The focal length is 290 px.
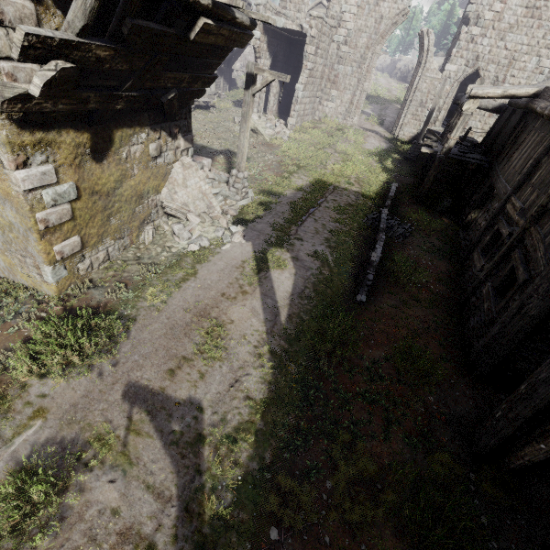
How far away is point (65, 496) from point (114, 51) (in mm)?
7170

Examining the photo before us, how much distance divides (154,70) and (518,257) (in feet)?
31.3

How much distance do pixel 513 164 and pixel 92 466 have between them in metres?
14.8

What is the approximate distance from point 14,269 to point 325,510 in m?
8.38

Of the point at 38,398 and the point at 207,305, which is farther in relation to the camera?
the point at 207,305

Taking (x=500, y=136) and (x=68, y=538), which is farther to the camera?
(x=500, y=136)

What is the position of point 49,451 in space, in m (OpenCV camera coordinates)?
(-3.54, 2.77, 4.63)

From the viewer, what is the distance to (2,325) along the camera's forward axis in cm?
638

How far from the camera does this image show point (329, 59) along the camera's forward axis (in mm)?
22587

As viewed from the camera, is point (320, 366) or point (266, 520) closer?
point (266, 520)

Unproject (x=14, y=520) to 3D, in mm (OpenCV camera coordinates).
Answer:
(-3519, 3312, 3992)

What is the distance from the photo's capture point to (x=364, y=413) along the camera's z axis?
6.06 m

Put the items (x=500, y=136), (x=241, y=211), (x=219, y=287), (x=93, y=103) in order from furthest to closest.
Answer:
(x=500, y=136)
(x=241, y=211)
(x=219, y=287)
(x=93, y=103)

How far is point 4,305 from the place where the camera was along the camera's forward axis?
267 inches

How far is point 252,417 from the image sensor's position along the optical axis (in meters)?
5.55

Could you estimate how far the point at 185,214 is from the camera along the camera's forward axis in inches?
398

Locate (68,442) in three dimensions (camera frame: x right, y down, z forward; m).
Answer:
(-3.35, 2.71, 4.79)

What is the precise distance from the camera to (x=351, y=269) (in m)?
9.83

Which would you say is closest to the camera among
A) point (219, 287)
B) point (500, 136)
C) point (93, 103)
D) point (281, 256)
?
point (93, 103)

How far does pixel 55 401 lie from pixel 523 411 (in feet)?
26.8

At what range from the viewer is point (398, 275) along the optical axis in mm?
9644

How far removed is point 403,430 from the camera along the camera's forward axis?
5913 millimetres

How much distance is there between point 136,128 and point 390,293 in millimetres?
8618
